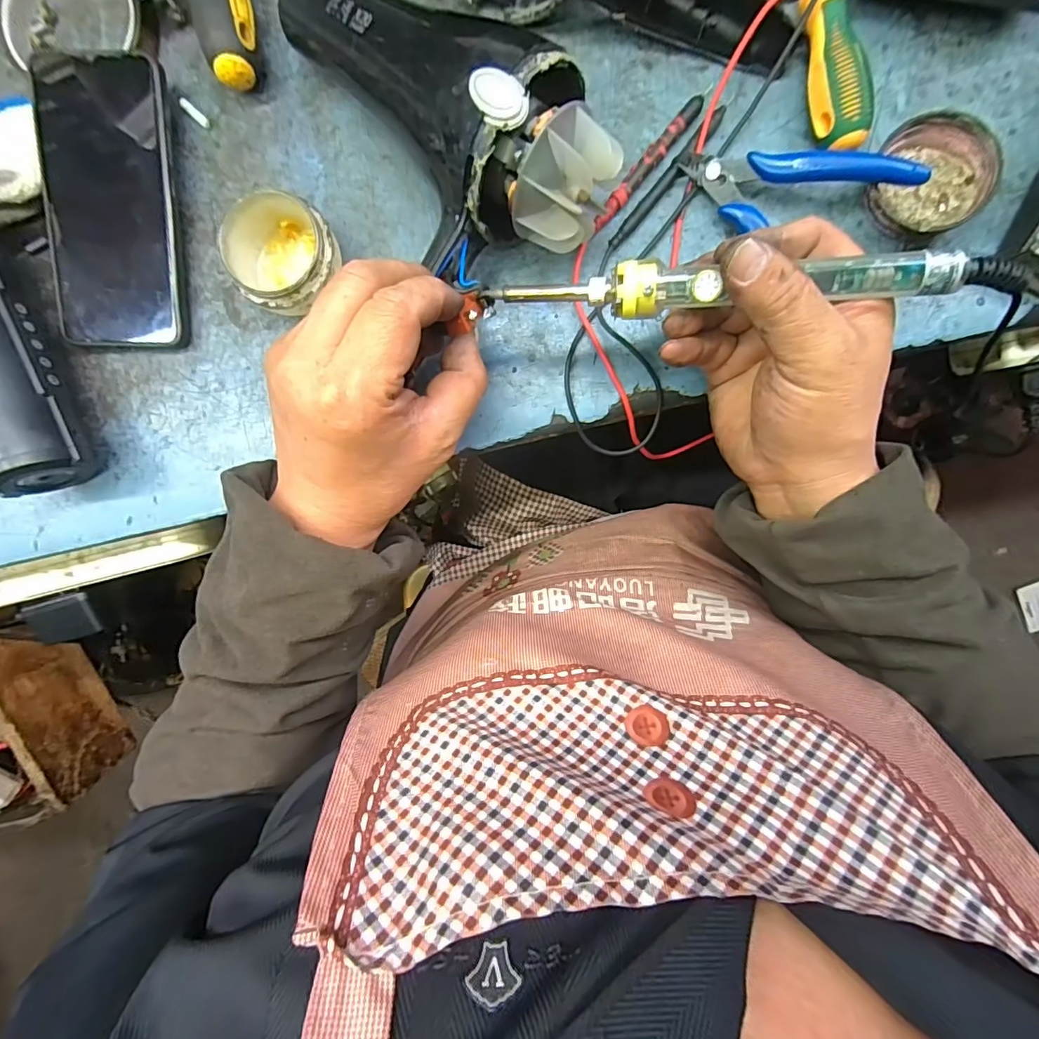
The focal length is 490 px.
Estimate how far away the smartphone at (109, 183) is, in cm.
29.8
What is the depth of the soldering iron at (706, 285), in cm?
22.4
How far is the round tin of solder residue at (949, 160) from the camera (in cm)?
27.7
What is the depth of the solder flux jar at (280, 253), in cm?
29.1
